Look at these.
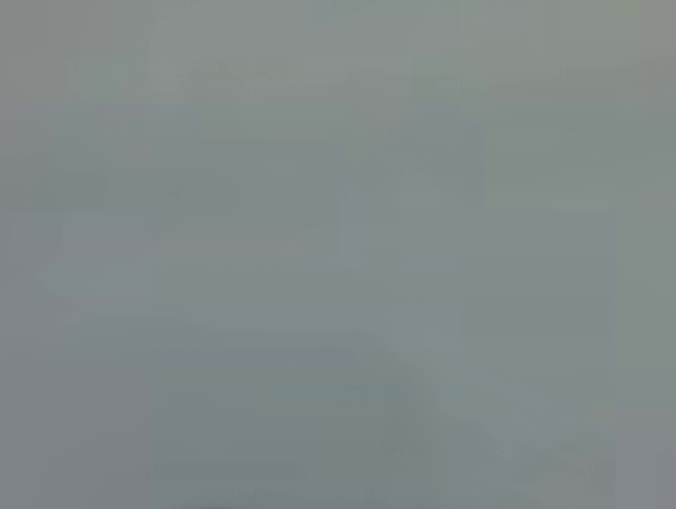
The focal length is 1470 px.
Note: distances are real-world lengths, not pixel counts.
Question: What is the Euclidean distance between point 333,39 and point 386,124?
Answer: 3.4 cm

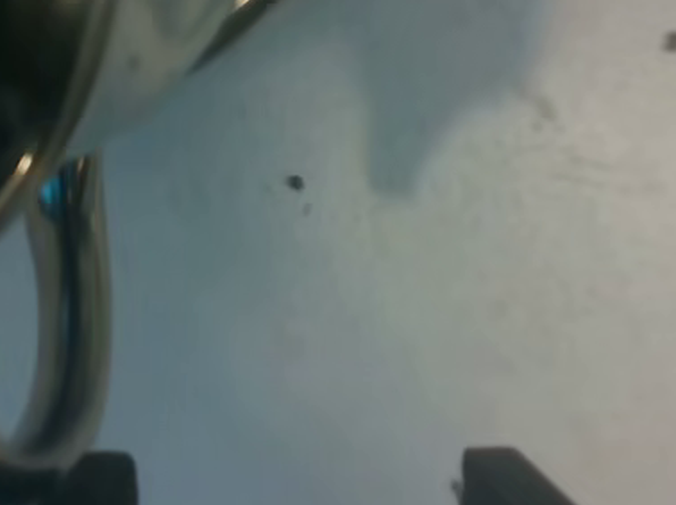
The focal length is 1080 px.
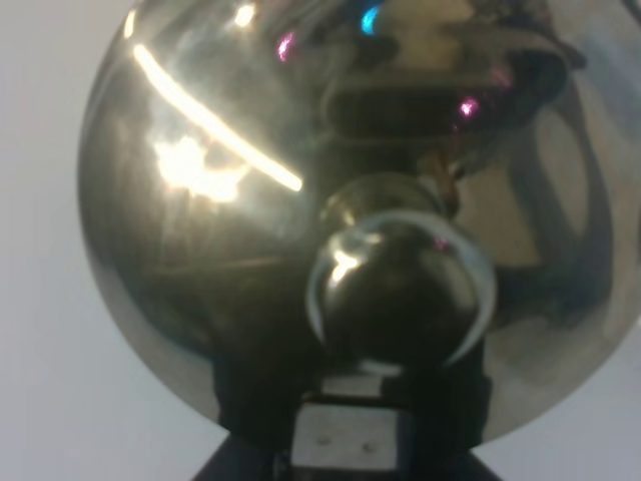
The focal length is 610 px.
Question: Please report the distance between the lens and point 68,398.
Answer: 30.5 cm

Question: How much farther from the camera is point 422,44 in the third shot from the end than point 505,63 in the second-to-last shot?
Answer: 27.7 cm

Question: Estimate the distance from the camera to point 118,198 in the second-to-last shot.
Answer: 18.2 cm

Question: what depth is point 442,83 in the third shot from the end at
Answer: 43.4 cm

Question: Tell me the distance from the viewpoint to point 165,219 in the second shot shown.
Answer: 18.2 cm

